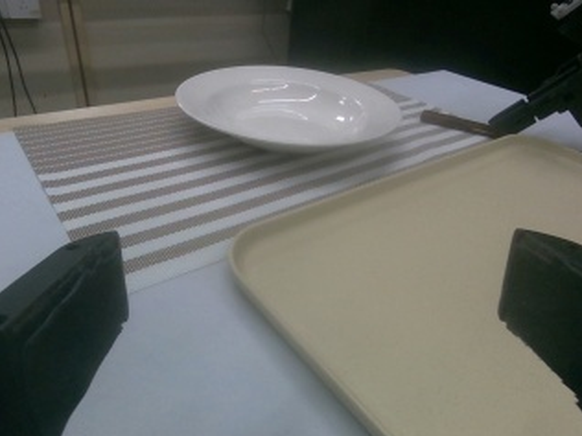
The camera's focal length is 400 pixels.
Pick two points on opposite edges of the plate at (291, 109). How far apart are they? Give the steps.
Real size ≈ 19.9 cm
Edge pixels: (177, 99), (399, 119)
Size in pixels = √((399 − 177)² + (119 − 99)²) = 223 px
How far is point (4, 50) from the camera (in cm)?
115.5
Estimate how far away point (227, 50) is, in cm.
159.4
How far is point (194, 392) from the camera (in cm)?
16.3
